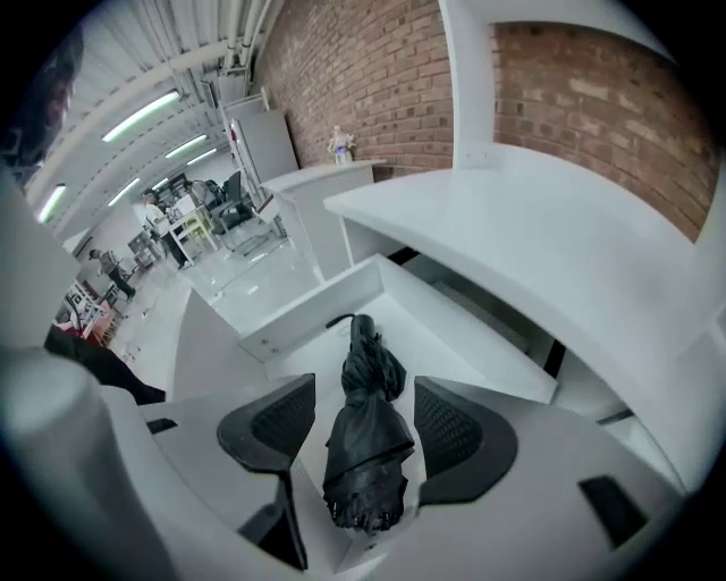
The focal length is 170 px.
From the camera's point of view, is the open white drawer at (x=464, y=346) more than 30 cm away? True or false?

False.

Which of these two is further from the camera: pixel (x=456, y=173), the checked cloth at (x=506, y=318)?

I'd need a view that shows the checked cloth, and this one doesn't.

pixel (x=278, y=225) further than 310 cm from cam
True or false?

False.

